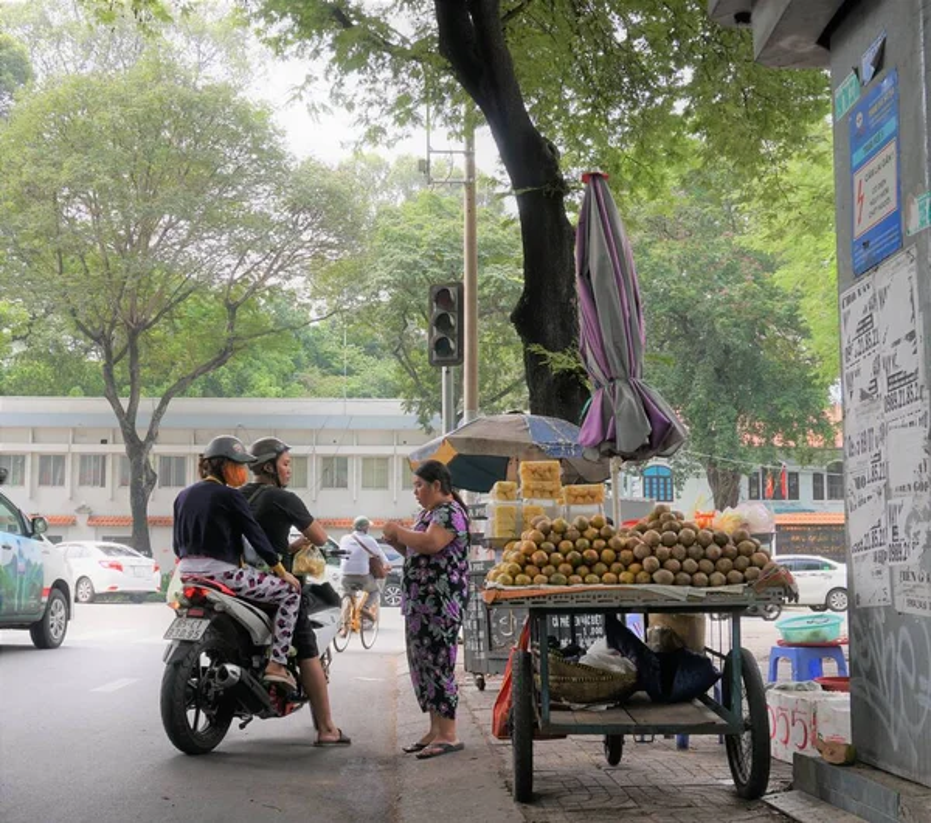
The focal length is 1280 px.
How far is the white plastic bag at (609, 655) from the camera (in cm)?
669.9
